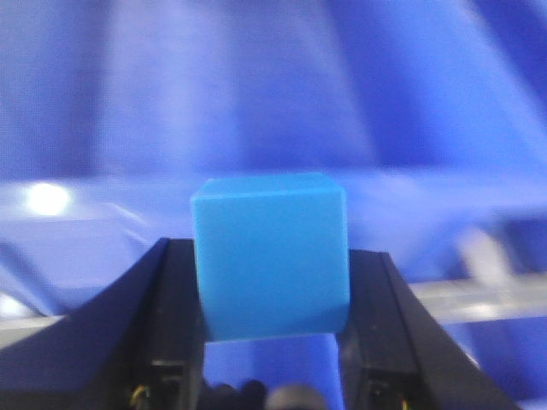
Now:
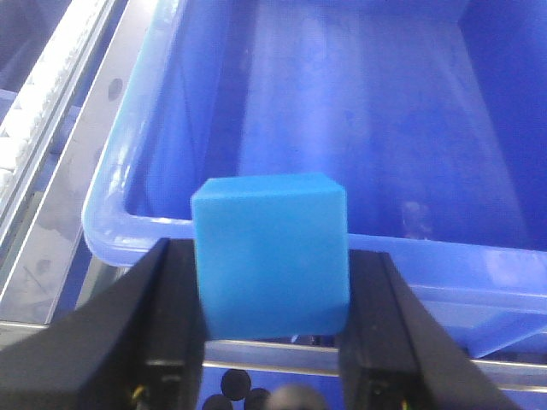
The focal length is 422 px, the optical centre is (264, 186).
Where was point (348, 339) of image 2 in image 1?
on the gripper
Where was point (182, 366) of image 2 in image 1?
on the gripper
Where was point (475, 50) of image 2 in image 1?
[335, 14]
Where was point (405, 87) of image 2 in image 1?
[269, 55]
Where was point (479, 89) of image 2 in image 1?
[339, 51]
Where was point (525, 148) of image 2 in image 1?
[374, 101]
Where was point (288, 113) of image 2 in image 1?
[148, 90]
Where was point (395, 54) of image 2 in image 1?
[259, 23]
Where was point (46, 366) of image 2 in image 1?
on the gripper
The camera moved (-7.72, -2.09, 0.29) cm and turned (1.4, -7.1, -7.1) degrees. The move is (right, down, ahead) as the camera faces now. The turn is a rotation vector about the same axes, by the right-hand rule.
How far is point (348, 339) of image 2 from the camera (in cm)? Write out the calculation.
Same point in image 1: it moves with the camera, so can't triangulate
Estimated depth: about 9.3 cm
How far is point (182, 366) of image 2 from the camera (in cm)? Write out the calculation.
Same point in image 1: it moves with the camera, so can't triangulate
Estimated depth: about 7.6 cm
